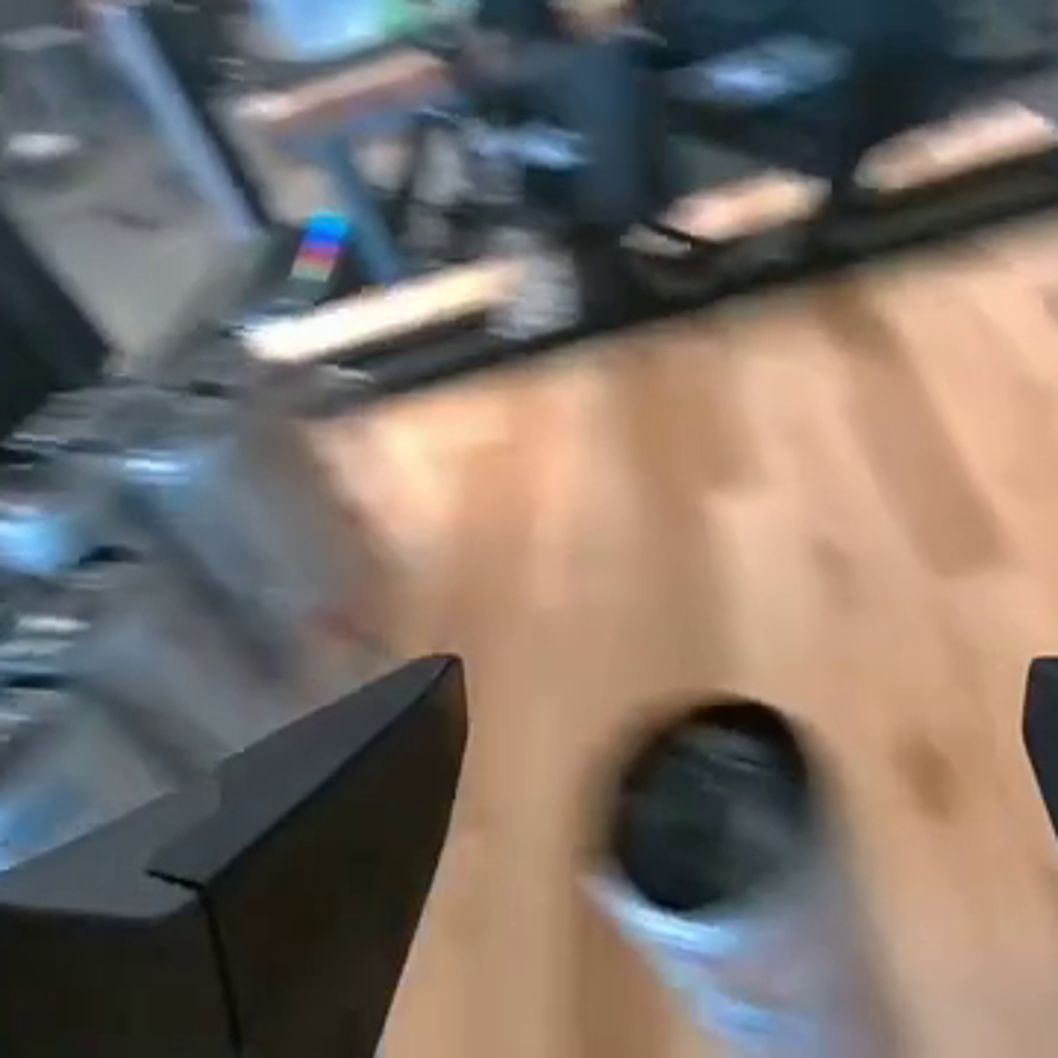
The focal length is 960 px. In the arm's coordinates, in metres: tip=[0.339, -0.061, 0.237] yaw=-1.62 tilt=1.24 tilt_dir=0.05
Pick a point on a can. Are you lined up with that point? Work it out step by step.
Can: at (721, 886)
Spot straight below the gripper: below the image
Gap right in the image ~ -0.028 m
Gap up in the image ~ 0.034 m
Image right, in the arm's axes = (cos(yaw), sin(yaw)) = (cos(-1.62), sin(-1.62)) = (-0.049, -0.999)
Image up, in the arm's axes = (-sin(yaw), cos(yaw)) = (0.999, -0.049)
Move = gap right * image right + gap up * image up = -0.028 * (-0.049, -0.999) + 0.034 * (0.999, -0.049) = (0.035, 0.026) m
New position = tip + move = (0.339, -0.061) + (0.035, 0.026) = (0.374, -0.035) m
Length of the move = sqrt(0.035**2 + 0.026**2) = 0.044 m
Lined up (within 0.02 m)? 0.044 >= 0.02, so no
